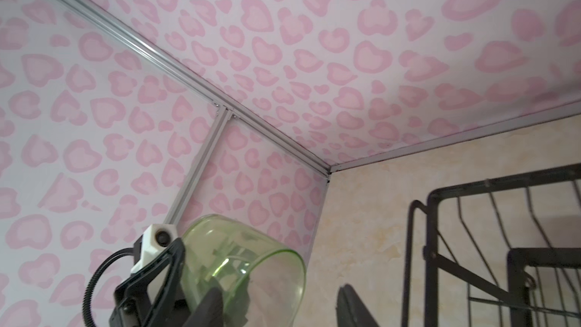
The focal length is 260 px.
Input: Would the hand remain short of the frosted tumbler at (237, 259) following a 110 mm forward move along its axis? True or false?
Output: False.
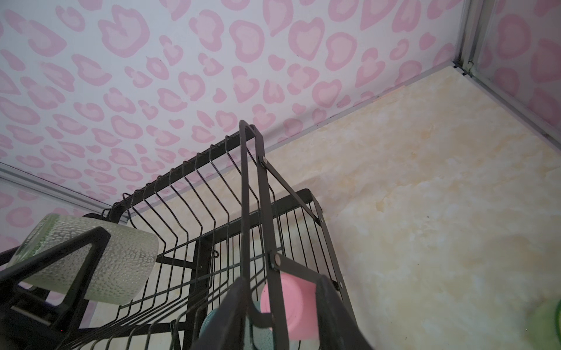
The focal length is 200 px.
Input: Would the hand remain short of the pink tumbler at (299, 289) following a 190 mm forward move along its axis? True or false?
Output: False.
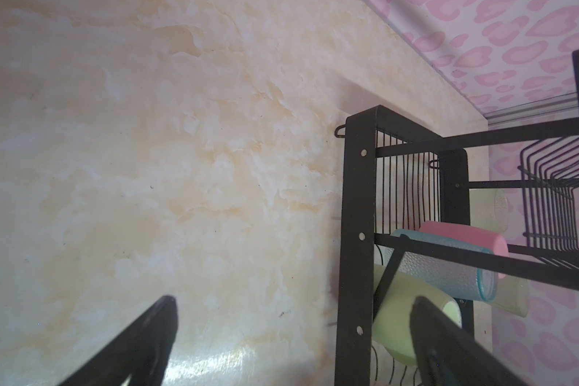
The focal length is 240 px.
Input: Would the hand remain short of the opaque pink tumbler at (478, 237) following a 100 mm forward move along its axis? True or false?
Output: True.
